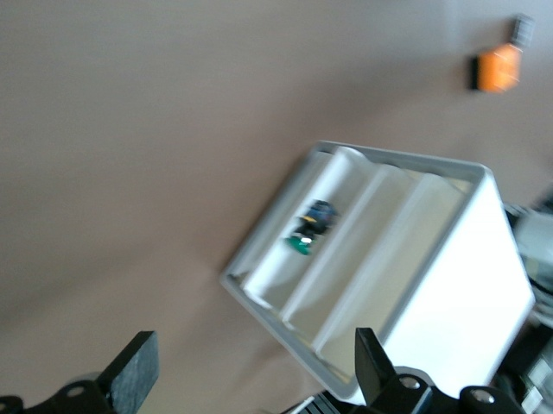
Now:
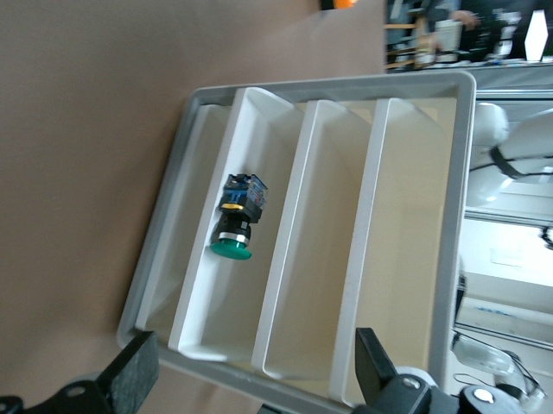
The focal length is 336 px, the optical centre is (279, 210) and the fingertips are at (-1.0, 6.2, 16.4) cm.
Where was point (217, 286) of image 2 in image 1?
[284, 266]
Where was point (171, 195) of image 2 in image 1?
[280, 203]
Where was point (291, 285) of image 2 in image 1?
[321, 278]
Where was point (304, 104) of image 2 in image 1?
[380, 165]
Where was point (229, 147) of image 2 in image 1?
[320, 182]
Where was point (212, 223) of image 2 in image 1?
[291, 225]
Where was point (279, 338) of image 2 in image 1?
[302, 308]
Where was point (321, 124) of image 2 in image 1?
[382, 181]
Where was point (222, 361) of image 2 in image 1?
[267, 308]
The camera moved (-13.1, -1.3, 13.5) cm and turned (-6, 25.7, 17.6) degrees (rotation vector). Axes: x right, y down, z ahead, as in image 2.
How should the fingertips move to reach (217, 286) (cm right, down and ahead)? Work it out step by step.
Match in image 1: (284, 266)
Lens distortion: small
With the camera's turn undone = (284, 266) rotated by (6, -25.7, -17.6) degrees = (140, 254)
Disparity in x = 140 - 217 = -77 px
Pixels from centre = 140 - 279 = -139 px
Depth = (focal length * move right - pixels from centre * move ahead) / disparity = (336 * (-13.1) - (-139) * 13.5) / (-77) = (-4401.6 - (-1876.5)) / (-77) = -2525.1 / (-77) = 32.8 cm
Right of the camera = (x - centre x) * depth / focal length = (217 - 279) * 32.8 / 336 = -6.1 cm
Down from the camera = (y - centre y) * depth / focal length = (286 - 210) * 32.8 / 336 = 7.4 cm
Offset = (right, down, depth) - fingertips = (-6.1, 7.4, 32.8) - (-1.0, 6.2, 16.4) = (-5.1, 1.2, 16.4) cm
Would the fingertips close on that exact spot? no
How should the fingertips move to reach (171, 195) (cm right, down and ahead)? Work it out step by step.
Match in image 1: (280, 203)
Lens distortion: small
With the camera's turn undone = (280, 203) rotated by (6, -25.7, -17.6) degrees = (112, 190)
Disparity in x = 112 - 171 = -59 px
Pixels from centre = 112 - 279 = -167 px
Depth = (focal length * move right - pixels from centre * move ahead) / disparity = (336 * (-13.1) - (-167) * 13.5) / (-59) = (-4401.6 - (-2254.5)) / (-59) = -2147.1 / (-59) = 36.4 cm
Right of the camera = (x - centre x) * depth / focal length = (171 - 279) * 36.4 / 336 = -11.7 cm
Down from the camera = (y - centre y) * depth / focal length = (195 - 210) * 36.4 / 336 = -1.6 cm
Offset = (right, down, depth) - fingertips = (-11.7, -1.6, 36.4) - (-1.0, 6.2, 16.4) = (-10.7, -7.8, 20.0) cm
Would the fingertips close on that exact spot? no
